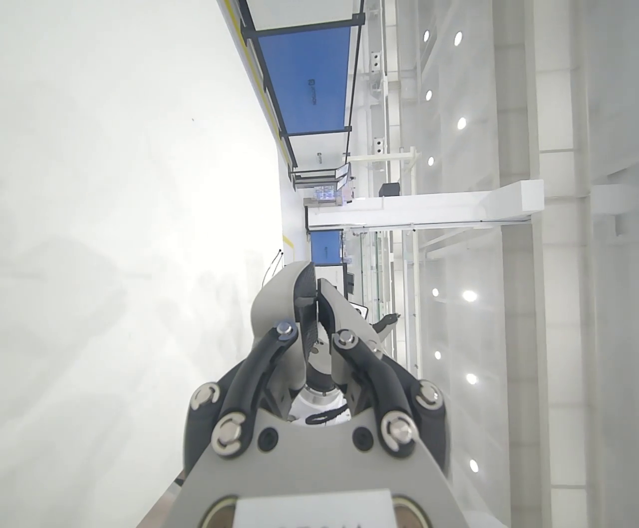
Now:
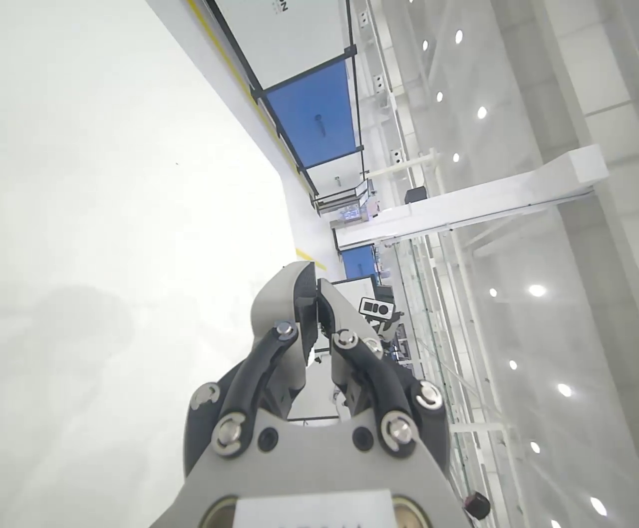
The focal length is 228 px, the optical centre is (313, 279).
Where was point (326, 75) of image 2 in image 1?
[327, 36]
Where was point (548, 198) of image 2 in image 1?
[496, 218]
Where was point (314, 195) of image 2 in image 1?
[293, 166]
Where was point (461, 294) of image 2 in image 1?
[407, 288]
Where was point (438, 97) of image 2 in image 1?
[427, 95]
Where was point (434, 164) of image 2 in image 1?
[411, 163]
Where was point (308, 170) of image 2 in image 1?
[291, 138]
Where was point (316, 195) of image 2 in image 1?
[295, 167]
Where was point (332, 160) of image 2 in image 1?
[317, 134]
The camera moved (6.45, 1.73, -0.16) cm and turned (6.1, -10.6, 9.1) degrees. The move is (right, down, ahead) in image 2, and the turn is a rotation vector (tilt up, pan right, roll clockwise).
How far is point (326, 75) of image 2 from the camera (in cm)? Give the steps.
Same point in image 1: (327, 36)
Lens distortion: too large to triangulate
Depth by eye ~ 198.0 cm
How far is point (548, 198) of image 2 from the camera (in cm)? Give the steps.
Same point in image 1: (496, 218)
Lens distortion: too large to triangulate
Depth by eye ~ 225.3 cm
